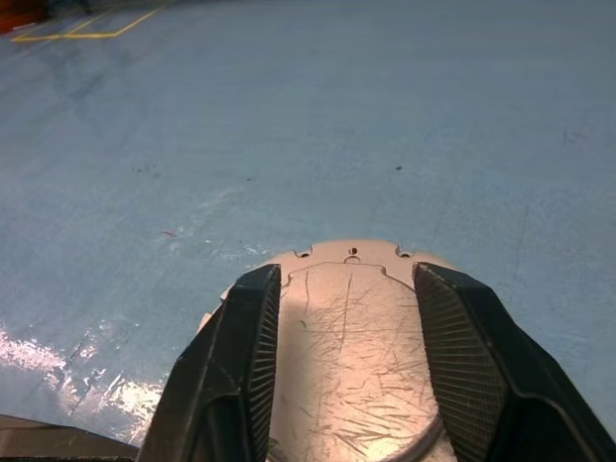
So how far away from us is point <533, 356> in this picture? Use a full sentence.

The z-distance from the camera to point <533, 356> is 6.5 cm.

Based on this photo, what's the distance between point <497, 343> and point <190, 188>? Use a full sentence.

Measured point to point, point <497, 343> and point <190, 188> are 21.5 cm apart.

Can you tell how much farther the camera is from point <317, 239> than from point <249, 274>? Use a full sentence.

Taking point <249, 274> as the reference, point <317, 239> is farther away by 8.8 cm.

